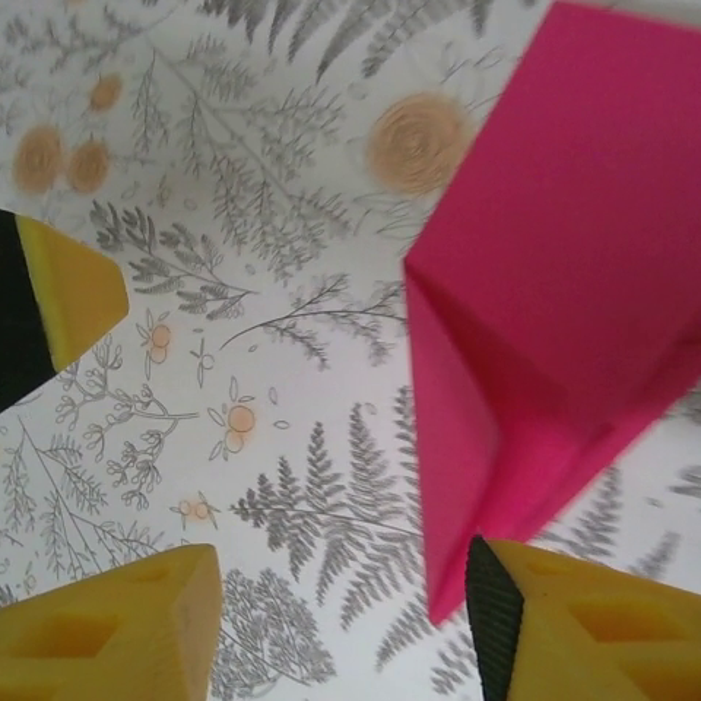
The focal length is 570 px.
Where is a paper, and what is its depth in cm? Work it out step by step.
Location: (638, 146)
Opposite edges: (426, 229), (693, 384)
Size in pixels = sqrt((693 - 426)^2 + (384 - 229)^2) = 309 px
Actual size ≈ 10.1 cm
Depth = focal length * actual size / size in pixels = 570 * 10.1 / 309 = 18.6 cm
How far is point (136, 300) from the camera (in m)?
0.269
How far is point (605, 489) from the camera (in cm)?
17.9
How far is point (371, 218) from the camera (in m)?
0.222
